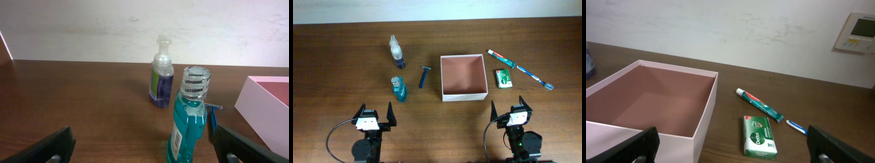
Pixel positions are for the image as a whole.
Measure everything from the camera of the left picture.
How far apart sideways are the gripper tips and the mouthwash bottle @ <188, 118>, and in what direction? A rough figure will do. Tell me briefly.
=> Something like 52 mm to the right.
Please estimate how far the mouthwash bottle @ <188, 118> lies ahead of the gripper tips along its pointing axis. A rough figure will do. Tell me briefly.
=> Approximately 65 mm.
